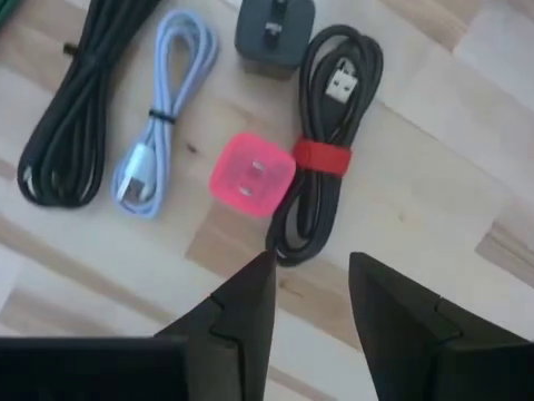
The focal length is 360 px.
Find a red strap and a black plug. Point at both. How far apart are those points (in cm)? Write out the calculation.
Red strap: pixel (324, 157), depth ≈ 18.0 cm
Black plug: pixel (274, 26), depth ≈ 15.5 cm
Offset in the image plane ≈ 5.9 cm
Depth offset = 18.0 − 15.5 = 2.5 cm
Total distance = √(offset in the image plane² + depth offset²) = √(5.9² + 2.5²) = 6.4 cm
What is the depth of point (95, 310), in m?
0.21
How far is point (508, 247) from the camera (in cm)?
22.7
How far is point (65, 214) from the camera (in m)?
0.20
